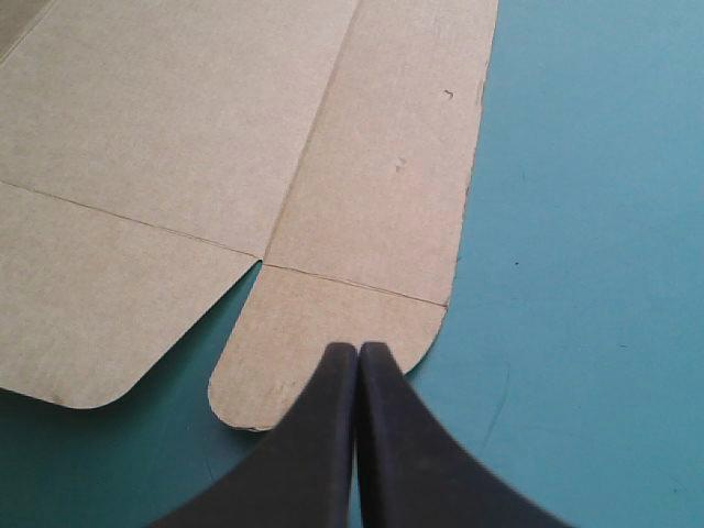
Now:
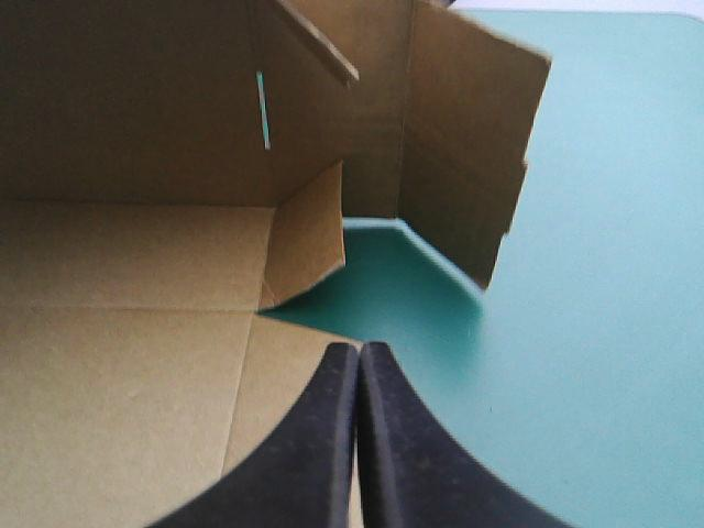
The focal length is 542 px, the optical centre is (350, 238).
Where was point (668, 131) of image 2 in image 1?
out of view
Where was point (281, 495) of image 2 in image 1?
on the gripper
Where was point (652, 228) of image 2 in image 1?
out of view
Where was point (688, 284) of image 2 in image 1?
out of view
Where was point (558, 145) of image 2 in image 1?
out of view
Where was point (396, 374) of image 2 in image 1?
on the gripper
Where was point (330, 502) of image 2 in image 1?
on the gripper
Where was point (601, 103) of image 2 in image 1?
out of view
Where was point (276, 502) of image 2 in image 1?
on the gripper
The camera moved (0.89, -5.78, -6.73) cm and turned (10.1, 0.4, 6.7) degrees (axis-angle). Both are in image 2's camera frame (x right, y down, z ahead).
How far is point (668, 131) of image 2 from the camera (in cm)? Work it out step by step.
Match in image 1: out of view, so can't triangulate
Estimated depth ~ 49.7 cm
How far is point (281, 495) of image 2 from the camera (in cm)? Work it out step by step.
Match in image 1: it moves with the camera, so can't triangulate
Estimated depth ~ 6.5 cm
